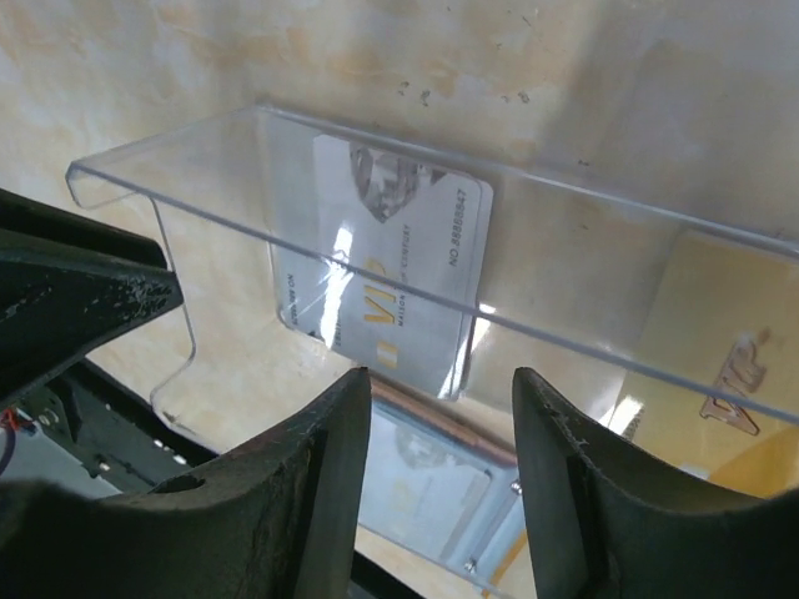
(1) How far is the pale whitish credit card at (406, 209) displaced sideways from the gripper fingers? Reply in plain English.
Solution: 1.1 centimeters left, more or less.
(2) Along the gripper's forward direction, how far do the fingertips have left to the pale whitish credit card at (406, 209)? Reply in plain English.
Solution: 5.1 centimeters.
